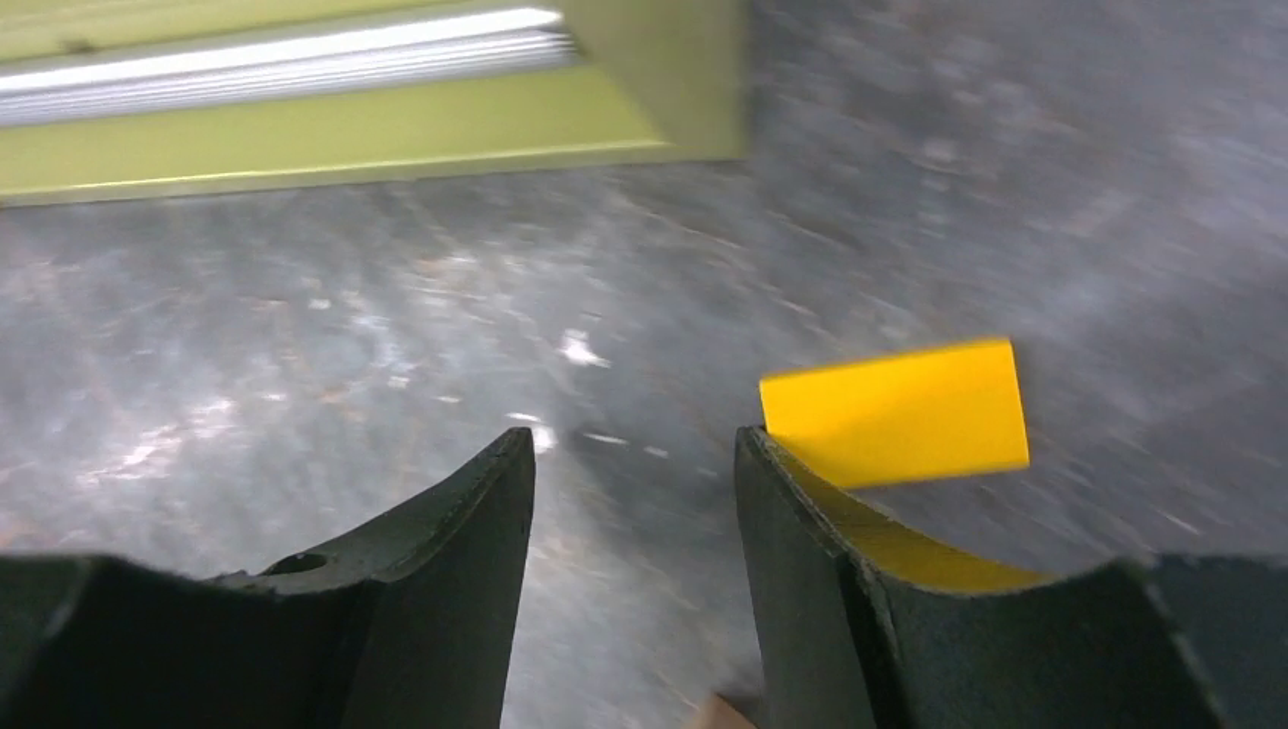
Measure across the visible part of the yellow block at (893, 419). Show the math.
Real size ~ 2.7 cm
Edge pixels: (884, 359), (904, 480)
Size in pixels = sqrt((904 - 884)**2 + (480 - 359)**2) = 123 px
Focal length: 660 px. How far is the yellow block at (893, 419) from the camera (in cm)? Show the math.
Distance = focal length * real size / size in pixels = 660 * 2.7 / 123 = 14.5 cm
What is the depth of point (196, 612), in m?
0.041
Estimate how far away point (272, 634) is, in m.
0.047
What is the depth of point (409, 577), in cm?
6.9
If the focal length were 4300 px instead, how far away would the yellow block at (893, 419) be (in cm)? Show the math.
Distance = focal length * real size / size in pixels = 4300 * 2.7 / 123 = 94.4 cm
